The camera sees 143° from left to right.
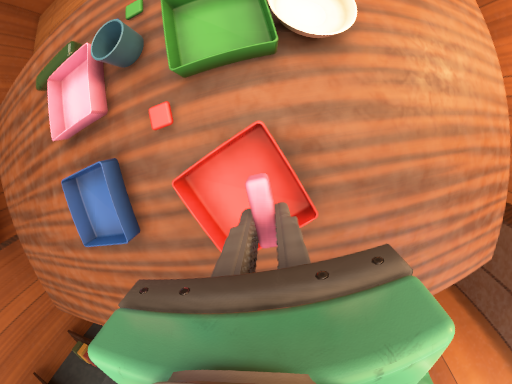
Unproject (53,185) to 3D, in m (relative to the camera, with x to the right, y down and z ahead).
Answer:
(-0.552, -0.018, 0.365)

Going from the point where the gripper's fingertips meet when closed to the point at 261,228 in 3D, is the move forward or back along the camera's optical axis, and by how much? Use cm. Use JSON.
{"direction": "back", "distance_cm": 2.3}

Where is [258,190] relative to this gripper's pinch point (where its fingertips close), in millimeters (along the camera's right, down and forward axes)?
(-8, -24, -31)

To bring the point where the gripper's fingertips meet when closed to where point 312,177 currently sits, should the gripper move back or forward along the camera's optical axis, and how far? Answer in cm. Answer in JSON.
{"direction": "forward", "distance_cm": 13.7}

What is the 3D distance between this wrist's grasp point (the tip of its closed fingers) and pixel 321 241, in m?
0.21

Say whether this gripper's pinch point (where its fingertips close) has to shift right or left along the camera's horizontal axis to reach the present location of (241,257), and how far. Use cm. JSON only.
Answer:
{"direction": "left", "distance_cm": 1.8}

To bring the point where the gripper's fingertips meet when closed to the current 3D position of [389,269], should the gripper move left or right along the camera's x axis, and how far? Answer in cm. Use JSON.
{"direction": "right", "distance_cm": 3.4}

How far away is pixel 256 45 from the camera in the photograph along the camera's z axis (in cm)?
22.8

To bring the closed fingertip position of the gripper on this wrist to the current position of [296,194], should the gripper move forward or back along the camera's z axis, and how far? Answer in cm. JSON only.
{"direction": "forward", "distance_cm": 14.3}

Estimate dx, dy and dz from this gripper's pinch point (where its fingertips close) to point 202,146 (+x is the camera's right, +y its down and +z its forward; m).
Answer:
(-0.096, -0.097, 0.135)

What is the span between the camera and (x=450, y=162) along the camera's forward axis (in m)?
0.29

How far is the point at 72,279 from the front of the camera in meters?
0.46

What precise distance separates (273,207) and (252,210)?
0.054 ft

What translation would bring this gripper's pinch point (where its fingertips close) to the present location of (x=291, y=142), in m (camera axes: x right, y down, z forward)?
(0.045, -0.100, 0.125)

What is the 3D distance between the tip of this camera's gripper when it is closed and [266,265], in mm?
220

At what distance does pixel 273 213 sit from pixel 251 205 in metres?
0.02

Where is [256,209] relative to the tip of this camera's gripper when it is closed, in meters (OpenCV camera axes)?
(-0.009, -0.010, -0.027)

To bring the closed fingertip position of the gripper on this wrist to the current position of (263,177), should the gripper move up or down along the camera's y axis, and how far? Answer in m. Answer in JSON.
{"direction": "up", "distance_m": 0.034}

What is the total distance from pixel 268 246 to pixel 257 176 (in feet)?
0.19

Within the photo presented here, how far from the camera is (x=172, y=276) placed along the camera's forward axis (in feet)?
1.30
